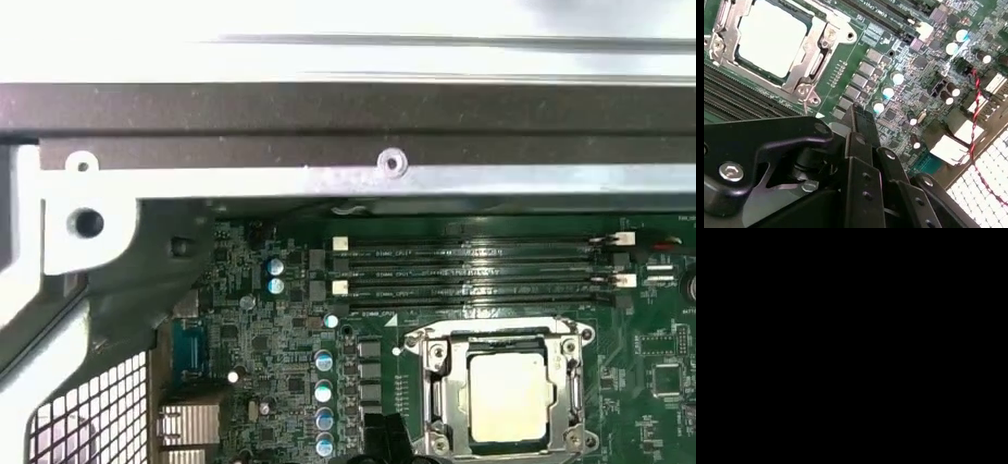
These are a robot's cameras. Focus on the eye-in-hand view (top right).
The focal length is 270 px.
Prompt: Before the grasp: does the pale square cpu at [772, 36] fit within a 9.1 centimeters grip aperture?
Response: yes

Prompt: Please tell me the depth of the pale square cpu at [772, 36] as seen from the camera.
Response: 18.6 centimeters or so.

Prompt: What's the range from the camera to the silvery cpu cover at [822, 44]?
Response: Its depth is about 19.1 centimeters.

